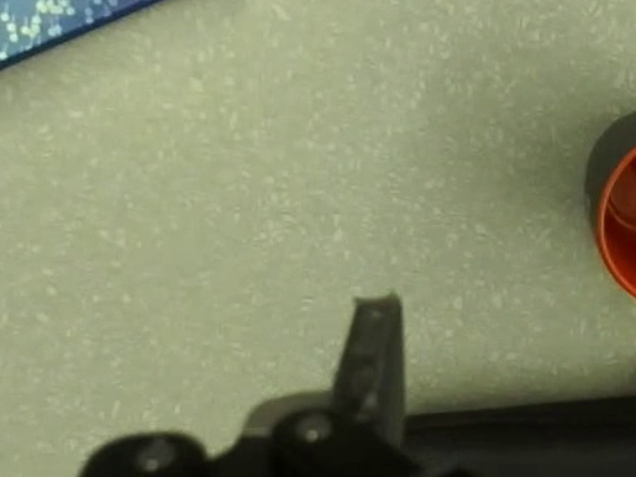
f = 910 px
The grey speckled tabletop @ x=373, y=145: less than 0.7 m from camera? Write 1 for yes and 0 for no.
1
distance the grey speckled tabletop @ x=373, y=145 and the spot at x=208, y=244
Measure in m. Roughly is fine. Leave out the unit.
0.10
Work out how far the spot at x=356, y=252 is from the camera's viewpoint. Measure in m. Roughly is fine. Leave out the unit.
0.49
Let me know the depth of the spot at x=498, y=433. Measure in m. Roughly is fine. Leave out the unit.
0.46
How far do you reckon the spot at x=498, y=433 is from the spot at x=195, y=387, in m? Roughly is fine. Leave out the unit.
0.17
